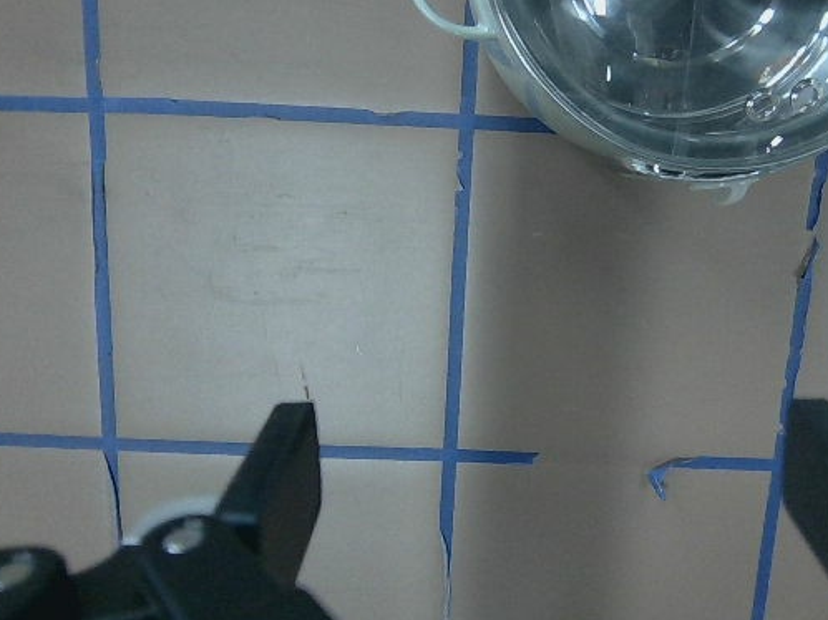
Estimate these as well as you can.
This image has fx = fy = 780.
1. Work out how the tool tip must move in its own frame to touch the lid at 696,35. Reply in plain English.
To get to the lid at 696,35: 99 millimeters to the right, 90 millimeters up and 319 millimeters forward.
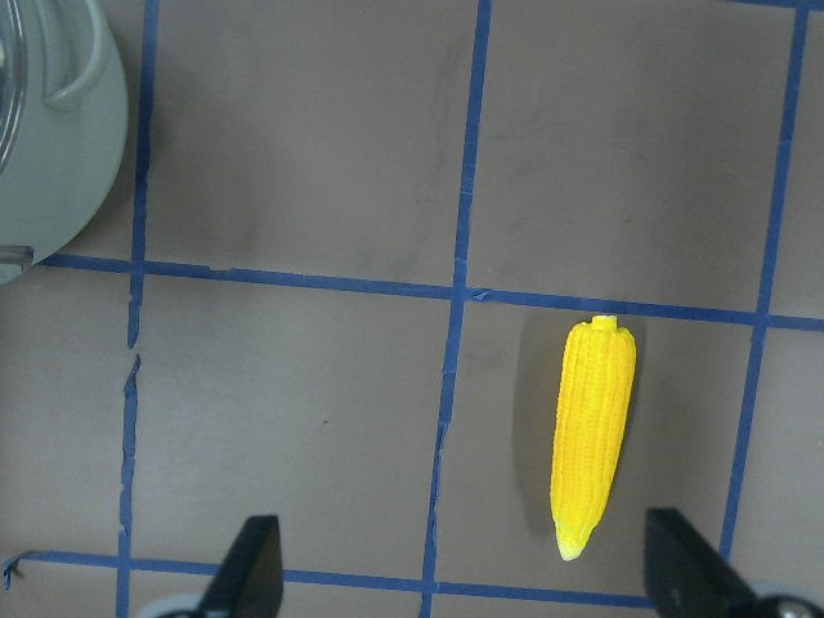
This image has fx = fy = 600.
2. Work out how the tool tip must move in its own frame to touch the lid at 13,54. Reply in plain English.
To get to the lid at 13,54: 221 millimeters to the left, 174 millimeters up and 163 millimeters forward.
